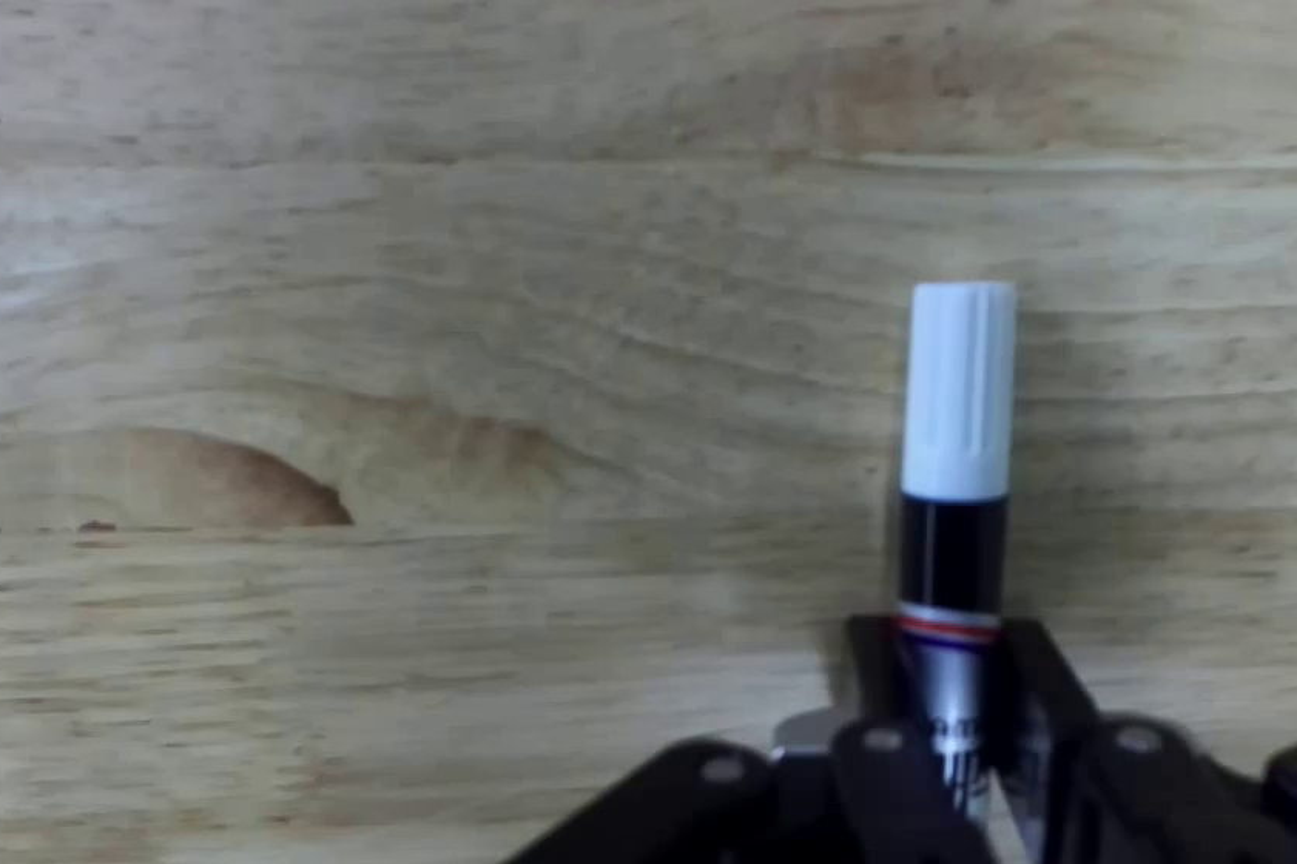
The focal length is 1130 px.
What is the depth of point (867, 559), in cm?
17.1
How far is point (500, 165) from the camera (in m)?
0.153
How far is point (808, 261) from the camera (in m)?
0.157
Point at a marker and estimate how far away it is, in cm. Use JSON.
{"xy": [964, 310], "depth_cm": 15.2}
